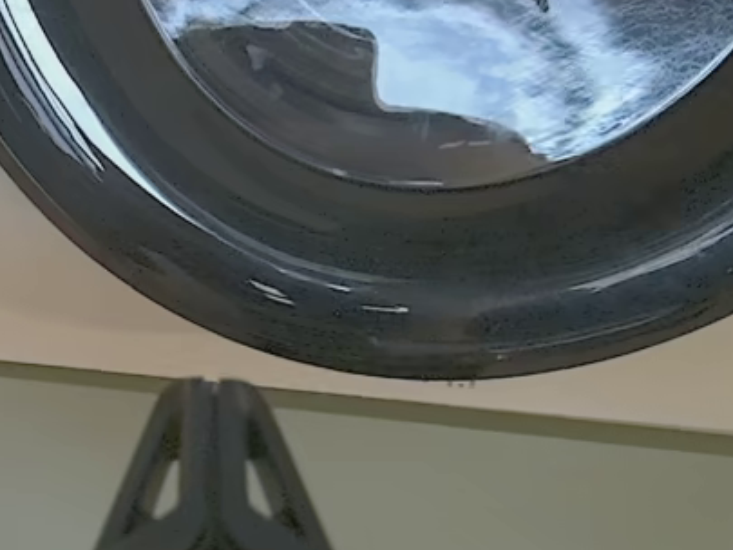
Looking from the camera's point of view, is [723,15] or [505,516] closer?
[723,15]

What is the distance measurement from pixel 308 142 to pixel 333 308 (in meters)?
0.09

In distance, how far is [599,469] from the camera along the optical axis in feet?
1.78

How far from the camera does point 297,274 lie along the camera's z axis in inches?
17.51

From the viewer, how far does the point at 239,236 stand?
1.438 ft

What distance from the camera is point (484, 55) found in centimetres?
42.7

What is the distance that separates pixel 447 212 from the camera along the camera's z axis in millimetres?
443

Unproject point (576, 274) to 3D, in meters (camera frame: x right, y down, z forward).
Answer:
(0.097, 0.000, 0.439)

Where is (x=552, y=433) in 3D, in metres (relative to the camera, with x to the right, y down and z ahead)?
(0.104, 0.091, 0.530)

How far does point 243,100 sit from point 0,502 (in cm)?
38.6

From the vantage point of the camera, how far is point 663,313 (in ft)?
1.43

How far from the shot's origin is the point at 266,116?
0.44 meters

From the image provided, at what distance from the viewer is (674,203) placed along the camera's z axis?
1.427ft

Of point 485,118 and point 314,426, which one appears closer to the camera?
point 485,118

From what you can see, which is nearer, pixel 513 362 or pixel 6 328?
pixel 513 362

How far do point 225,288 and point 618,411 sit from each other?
8.97 inches

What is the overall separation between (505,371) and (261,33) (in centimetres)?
20.5

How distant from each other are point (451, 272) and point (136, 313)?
192 millimetres

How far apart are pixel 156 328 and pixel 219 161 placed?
0.14m

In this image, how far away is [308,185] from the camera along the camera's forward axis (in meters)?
0.44

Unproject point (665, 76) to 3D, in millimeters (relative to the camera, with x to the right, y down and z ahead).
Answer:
(132, -89, 425)
